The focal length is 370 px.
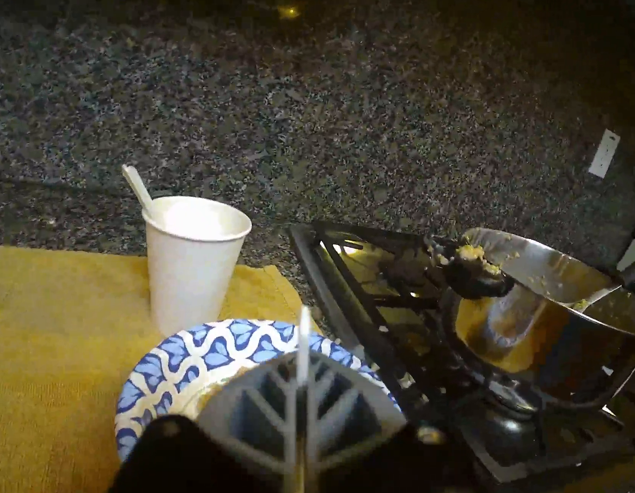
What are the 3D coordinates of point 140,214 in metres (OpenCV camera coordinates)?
(-0.265, -0.049, 0.535)

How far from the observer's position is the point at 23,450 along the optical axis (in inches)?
7.09

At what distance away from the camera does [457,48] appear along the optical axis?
631 mm

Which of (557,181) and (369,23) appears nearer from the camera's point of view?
(369,23)

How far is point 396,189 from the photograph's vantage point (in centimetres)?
72.2

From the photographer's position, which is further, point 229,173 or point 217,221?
point 229,173

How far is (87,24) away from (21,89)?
0.450 ft

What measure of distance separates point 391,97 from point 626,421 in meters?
0.569

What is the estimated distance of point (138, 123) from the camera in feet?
1.771

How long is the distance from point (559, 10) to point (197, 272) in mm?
836

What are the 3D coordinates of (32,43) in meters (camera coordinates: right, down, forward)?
(-0.402, -0.291, 0.444)

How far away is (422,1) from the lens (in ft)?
1.897

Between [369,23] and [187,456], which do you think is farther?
[369,23]

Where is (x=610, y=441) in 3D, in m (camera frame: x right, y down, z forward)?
(0.264, 0.172, 0.285)

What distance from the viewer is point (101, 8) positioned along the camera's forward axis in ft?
1.494

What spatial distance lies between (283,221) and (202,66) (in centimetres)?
28.5

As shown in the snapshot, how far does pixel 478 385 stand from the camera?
0.320m

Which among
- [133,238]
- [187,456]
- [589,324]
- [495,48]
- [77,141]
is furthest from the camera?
[495,48]

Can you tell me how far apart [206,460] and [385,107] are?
658mm

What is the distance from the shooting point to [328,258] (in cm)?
52.5

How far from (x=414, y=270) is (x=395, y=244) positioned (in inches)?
3.53

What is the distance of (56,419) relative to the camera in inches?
8.13

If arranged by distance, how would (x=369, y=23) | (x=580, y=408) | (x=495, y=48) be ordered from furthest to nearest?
(x=495, y=48)
(x=369, y=23)
(x=580, y=408)
